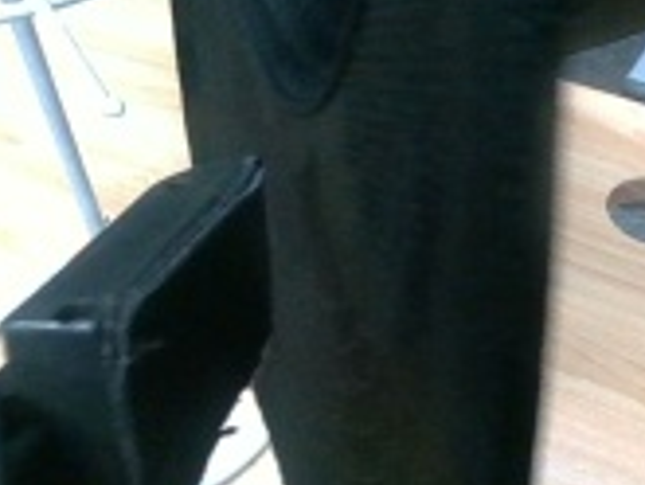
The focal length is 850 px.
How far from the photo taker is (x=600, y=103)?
480 millimetres

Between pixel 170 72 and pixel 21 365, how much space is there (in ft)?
1.549

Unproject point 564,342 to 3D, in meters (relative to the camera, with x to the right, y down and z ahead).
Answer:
(0.106, 0.044, 0.365)

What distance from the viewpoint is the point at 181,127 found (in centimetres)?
48.6

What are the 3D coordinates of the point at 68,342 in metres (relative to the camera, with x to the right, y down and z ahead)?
(-0.019, 0.007, 0.070)

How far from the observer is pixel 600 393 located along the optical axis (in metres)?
0.346

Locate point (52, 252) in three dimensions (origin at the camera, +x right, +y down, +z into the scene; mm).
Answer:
(-122, 3, 428)

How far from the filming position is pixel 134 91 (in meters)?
0.513

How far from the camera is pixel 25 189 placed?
0.460 m

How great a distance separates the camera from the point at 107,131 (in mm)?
490

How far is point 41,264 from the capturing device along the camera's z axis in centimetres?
42.3

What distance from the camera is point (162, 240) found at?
82mm

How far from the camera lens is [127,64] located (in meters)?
0.533
